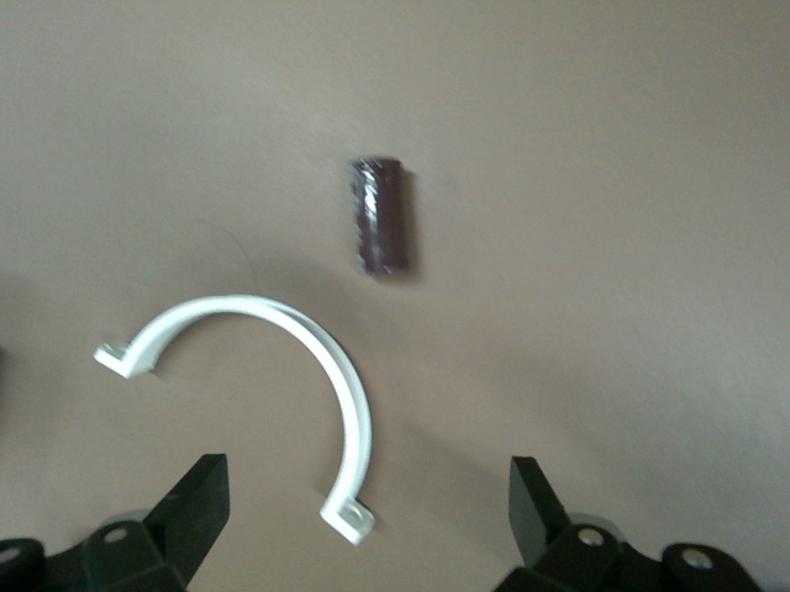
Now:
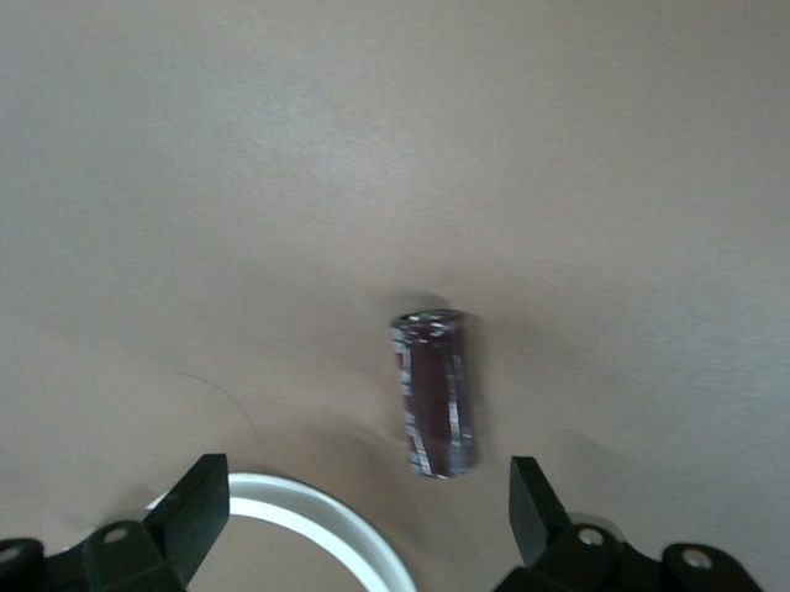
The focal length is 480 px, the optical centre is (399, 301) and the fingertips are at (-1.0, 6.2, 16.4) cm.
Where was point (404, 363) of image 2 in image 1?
[356, 190]
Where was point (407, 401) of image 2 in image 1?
[357, 219]
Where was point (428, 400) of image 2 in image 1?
[371, 217]
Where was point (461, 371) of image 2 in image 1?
[394, 198]
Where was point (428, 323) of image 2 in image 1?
[374, 162]
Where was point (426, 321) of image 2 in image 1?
[373, 162]
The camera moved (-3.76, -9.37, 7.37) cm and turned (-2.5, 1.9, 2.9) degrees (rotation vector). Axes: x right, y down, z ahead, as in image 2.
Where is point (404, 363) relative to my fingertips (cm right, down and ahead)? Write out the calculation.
Match in image 1: (356, 190)
Lens distortion: small
With the camera's turn undone = (356, 190) rotated by (2.5, -1.9, -2.9) degrees = (333, 170)
Parallax in y = 170 - 363 = -193 px
Pixels from centre = 170 - 301 = -131 px
Depth = (focal length * move down - pixels from centre * move ahead) / parallax = (480 * (-9.37) - (-131) * 7.37) / (-193) = (-4497.6 - (-965.47)) / (-193) = -3532.13 / (-193) = 18.3 cm
Right of the camera = (x - centre x) * depth / focal length = (404 - 399) * 18.3 / 480 = 0.2 cm
Down from the camera = (y - centre y) * depth / focal length = (363 - 301) * 18.3 / 480 = 2.4 cm
From the fingertips = (right, down, depth) - fingertips = (0.2, 2.4, 18.3) - (-1.0, 6.2, 16.4) = (1.2, -3.8, 1.9) cm
Between the fingers? no
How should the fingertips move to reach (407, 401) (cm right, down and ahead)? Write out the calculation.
Match in image 1: (357, 219)
Lens distortion: small
With the camera's turn undone = (357, 219) rotated by (2.5, -1.9, -2.9) degrees = (336, 200)
Parallax in y = 200 - 401 = -201 px
Pixels from centre = 200 - 301 = -101 px
Depth = (focal length * move down - pixels from centre * move ahead) / parallax = (480 * (-9.37) - (-101) * 7.37) / (-201) = (-4497.6 - (-744.37)) / (-201) = -3753.23 / (-201) = 18.7 cm
Right of the camera = (x - centre x) * depth / focal length = (407 - 399) * 18.7 / 480 = 0.3 cm
Down from the camera = (y - centre y) * depth / focal length = (401 - 301) * 18.7 / 480 = 3.9 cm
From the fingertips = (right, down, depth) - fingertips = (0.3, 3.9, 18.7) - (-1.0, 6.2, 16.4) = (1.3, -2.3, 2.3) cm
Between the fingers? no
